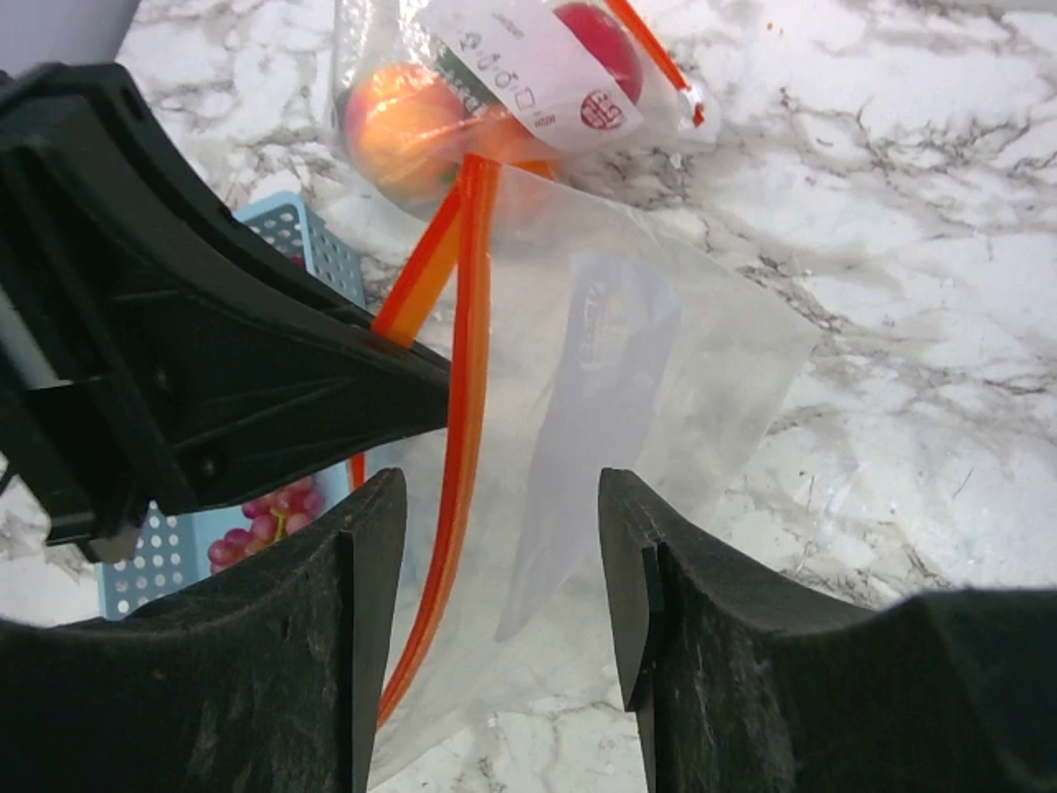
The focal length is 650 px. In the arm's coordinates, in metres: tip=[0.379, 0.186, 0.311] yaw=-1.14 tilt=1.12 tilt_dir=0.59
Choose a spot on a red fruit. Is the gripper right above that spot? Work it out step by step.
Red fruit: pixel (592, 25)
Spot straight below the gripper: (657, 519)
Error right in the picture ≈ -0.006 m
Error up in the picture ≈ 0.263 m
Picture right, in the arm's axes = (cos(yaw), sin(yaw)) = (cos(-1.14), sin(-1.14)) = (0.418, -0.909)
Picture up, in the arm's axes = (-sin(yaw), cos(yaw)) = (0.909, 0.418)
Move = error right * picture right + error up * picture up = -0.006 * (0.418, -0.909) + 0.263 * (0.909, 0.418) = (0.237, 0.115) m
Target = tip + move = (0.379, 0.186) + (0.237, 0.115) = (0.616, 0.301) m
Distance to move = sqrt(0.237^2 + 0.115^2) = 0.263 m
Lined up (within 0.02 m)? 0.263 >= 0.02, so no
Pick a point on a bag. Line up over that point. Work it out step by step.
Bag: pixel (530, 83)
Spot straight below the gripper: (657, 519)
Error right in the picture ≈ -0.040 m
Error up in the picture ≈ 0.231 m
Picture right, in the arm's axes = (cos(yaw), sin(yaw)) = (cos(-1.14), sin(-1.14)) = (0.418, -0.909)
Picture up, in the arm's axes = (-sin(yaw), cos(yaw)) = (0.909, 0.418)
Move = error right * picture right + error up * picture up = -0.040 * (0.418, -0.909) + 0.231 * (0.909, 0.418) = (0.193, 0.133) m
Target = tip + move = (0.379, 0.186) + (0.193, 0.133) = (0.572, 0.319) m
Distance to move = sqrt(0.193^2 + 0.133^2) = 0.234 m
Lined up before moving (within 0.02 m)? 0.234 >= 0.02, so no
